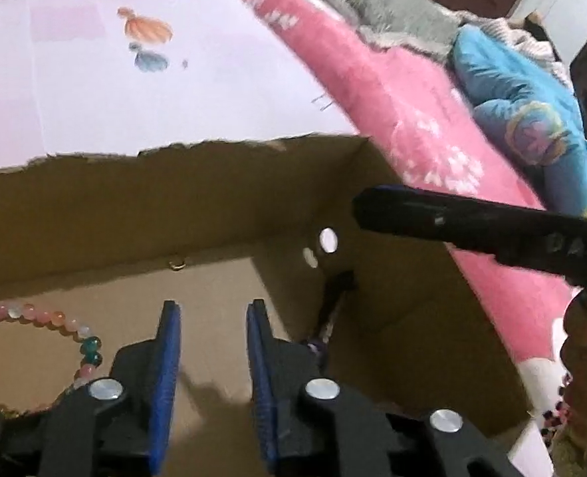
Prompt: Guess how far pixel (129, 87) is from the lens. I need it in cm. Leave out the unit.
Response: 36.0

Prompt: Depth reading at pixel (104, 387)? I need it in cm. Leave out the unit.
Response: 7.3

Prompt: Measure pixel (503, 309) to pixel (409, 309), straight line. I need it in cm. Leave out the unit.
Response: 18.6

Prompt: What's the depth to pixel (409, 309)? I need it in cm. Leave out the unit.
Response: 26.6

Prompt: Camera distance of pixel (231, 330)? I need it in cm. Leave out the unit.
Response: 26.6

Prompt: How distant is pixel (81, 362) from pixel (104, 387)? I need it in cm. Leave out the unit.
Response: 16.2

